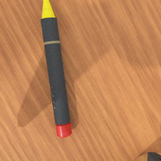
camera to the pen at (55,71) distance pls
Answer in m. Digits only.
0.120
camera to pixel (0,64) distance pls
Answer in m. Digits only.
0.131
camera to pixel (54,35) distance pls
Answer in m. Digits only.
0.119
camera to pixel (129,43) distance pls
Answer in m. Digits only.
0.125
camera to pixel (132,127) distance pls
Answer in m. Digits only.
0.131
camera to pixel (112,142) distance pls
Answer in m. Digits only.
0.133
